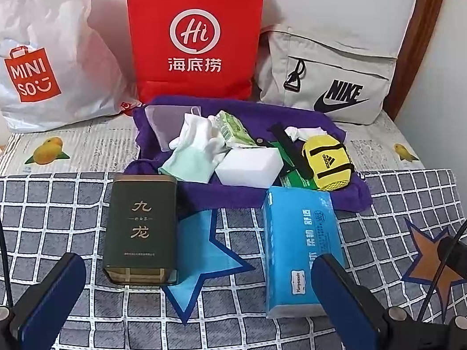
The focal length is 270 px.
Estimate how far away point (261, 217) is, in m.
0.372
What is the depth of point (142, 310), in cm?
27.4
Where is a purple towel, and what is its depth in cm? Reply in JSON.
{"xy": [354, 196], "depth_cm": 35.7}
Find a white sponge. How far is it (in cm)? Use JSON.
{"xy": [248, 166], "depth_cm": 34.9}
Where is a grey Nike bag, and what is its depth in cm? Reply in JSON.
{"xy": [329, 77], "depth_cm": 45.8}
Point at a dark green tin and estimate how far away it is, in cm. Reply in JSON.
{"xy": [142, 229], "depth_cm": 28.0}
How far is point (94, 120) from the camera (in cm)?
49.1
